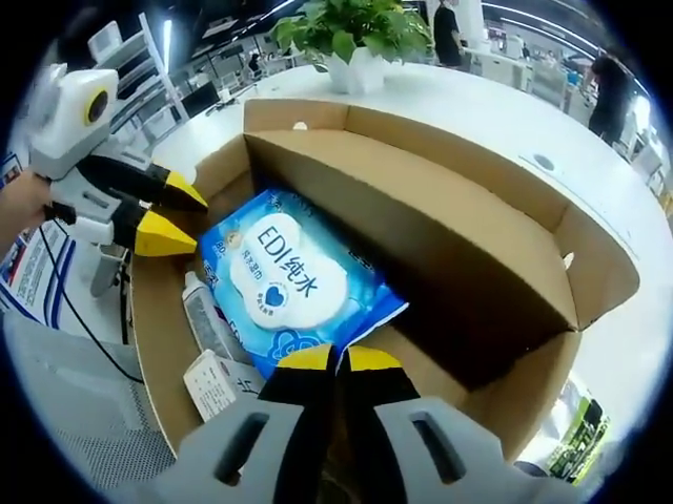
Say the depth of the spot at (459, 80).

Approximately 48.5 centimeters.

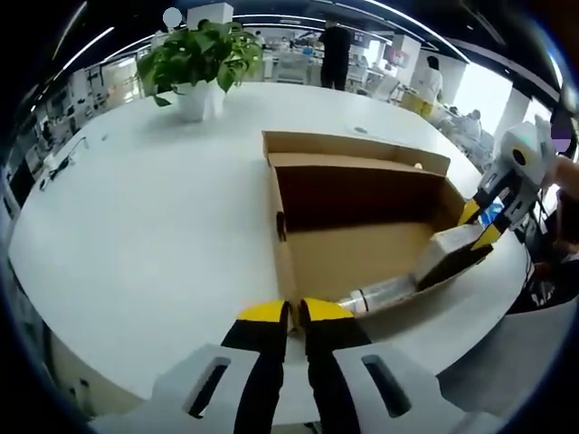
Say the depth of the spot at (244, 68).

Approximately 39.3 centimeters.

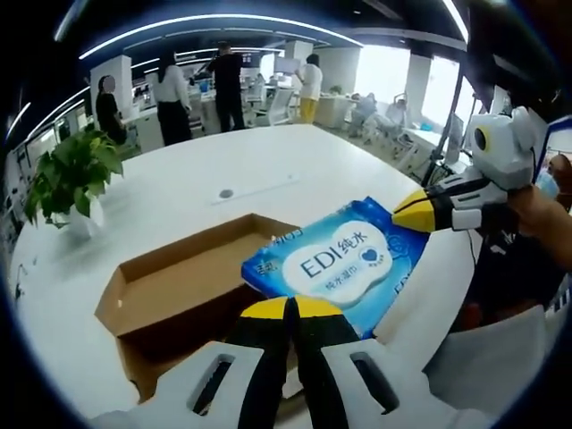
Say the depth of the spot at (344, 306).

Approximately 12.2 centimeters.

